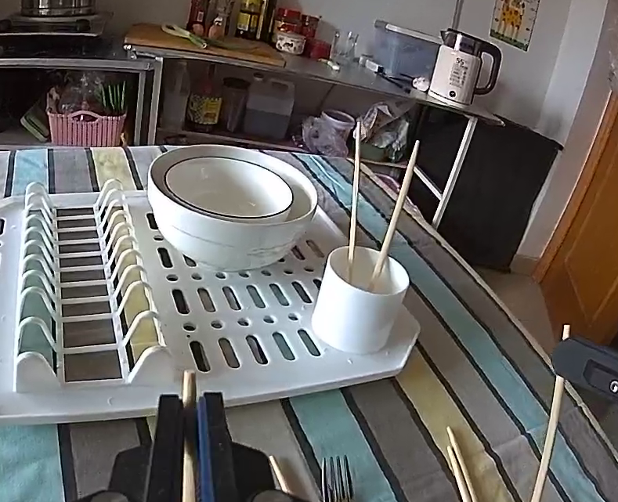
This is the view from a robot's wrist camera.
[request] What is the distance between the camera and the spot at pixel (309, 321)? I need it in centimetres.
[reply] approx. 40.8 centimetres
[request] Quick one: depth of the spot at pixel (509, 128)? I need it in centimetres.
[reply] approx. 185.8 centimetres
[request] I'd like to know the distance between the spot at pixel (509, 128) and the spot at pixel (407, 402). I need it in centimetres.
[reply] approx. 179.1 centimetres
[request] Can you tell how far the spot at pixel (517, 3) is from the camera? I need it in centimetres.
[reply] approx. 176.0 centimetres
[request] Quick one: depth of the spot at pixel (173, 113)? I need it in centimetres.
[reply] approx. 154.6 centimetres
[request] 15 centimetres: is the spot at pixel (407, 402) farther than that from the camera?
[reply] yes
